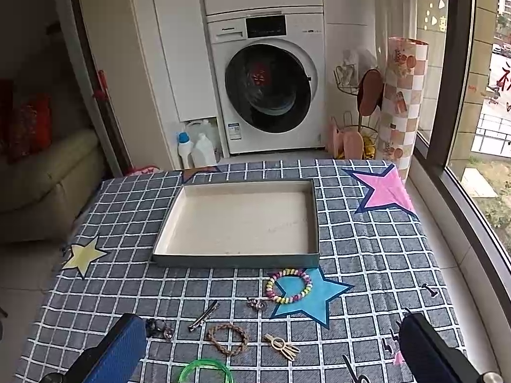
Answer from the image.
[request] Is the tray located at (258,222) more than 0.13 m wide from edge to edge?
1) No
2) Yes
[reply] 2)
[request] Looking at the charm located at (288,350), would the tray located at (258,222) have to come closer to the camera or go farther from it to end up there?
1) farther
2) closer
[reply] 2)
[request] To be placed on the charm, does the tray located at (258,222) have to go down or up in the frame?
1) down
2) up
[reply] 1)
